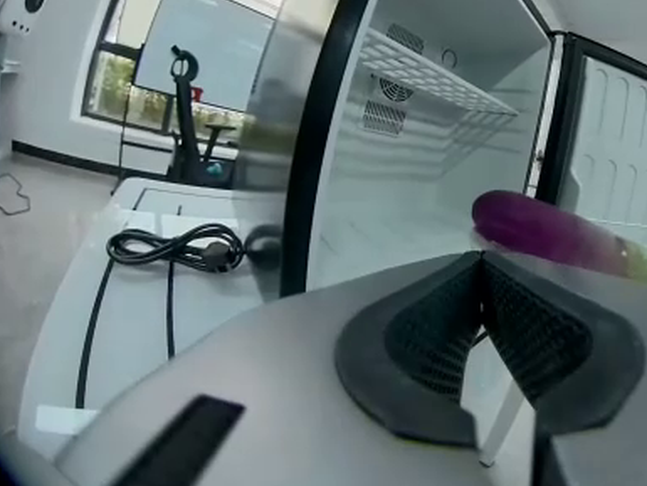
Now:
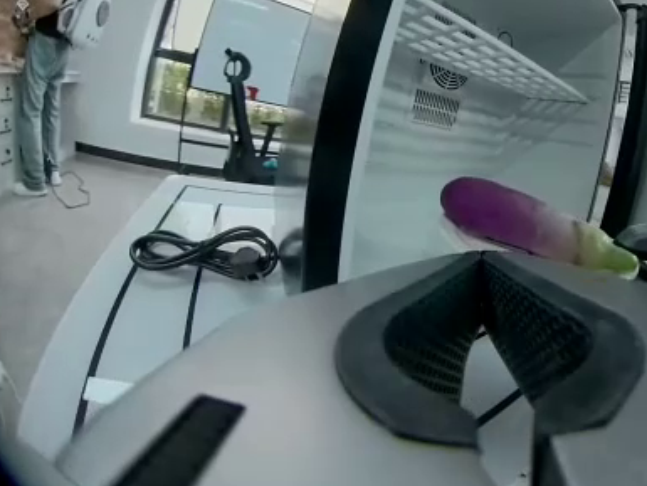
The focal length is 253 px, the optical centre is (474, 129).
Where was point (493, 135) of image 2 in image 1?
[435, 142]
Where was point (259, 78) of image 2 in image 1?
[204, 78]
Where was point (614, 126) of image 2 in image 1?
[540, 135]
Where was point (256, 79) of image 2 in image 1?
[201, 80]
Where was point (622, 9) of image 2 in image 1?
[551, 35]
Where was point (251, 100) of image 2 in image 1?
[195, 101]
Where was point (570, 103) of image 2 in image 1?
[503, 115]
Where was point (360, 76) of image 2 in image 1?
[330, 91]
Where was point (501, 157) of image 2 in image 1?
[444, 162]
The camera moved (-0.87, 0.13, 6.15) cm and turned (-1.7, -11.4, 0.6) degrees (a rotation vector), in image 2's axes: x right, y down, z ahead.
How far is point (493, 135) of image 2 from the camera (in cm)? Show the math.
Same point in image 1: (435, 142)
Lens distortion: small
Corrected for the turn = (435, 142) rotated by (1.7, 11.4, -0.6) degrees = (486, 135)
Disparity in x = 486 − 493 = -7 px, too small to triangulate
Estimated depth ≈ 50.0 cm
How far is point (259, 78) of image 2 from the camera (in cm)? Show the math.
Same point in image 1: (204, 78)
Lens distortion: too large to triangulate
Estimated depth ≈ 203.2 cm
